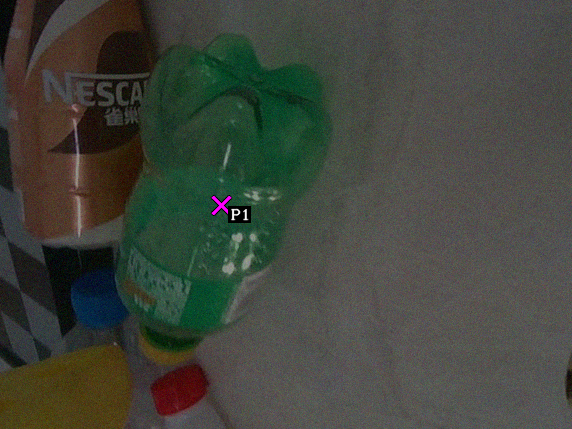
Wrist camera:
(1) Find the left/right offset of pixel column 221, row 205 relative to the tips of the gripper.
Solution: Left 0.040 meters.
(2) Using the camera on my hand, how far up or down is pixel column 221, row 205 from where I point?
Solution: Up 0.002 meters.
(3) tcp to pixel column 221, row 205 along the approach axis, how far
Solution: 0.066 meters.
